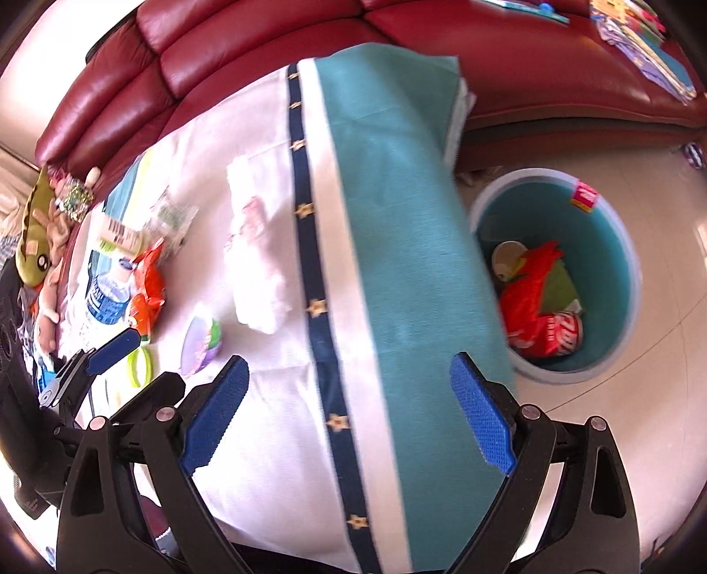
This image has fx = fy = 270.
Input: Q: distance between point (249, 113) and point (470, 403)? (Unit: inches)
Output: 16.5
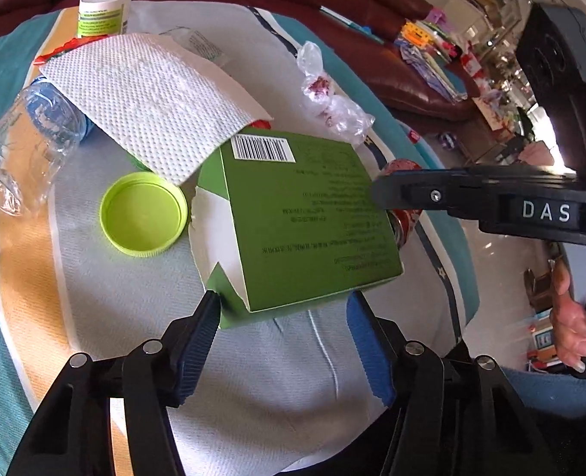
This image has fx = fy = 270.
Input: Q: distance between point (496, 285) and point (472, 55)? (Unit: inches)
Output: 68.0
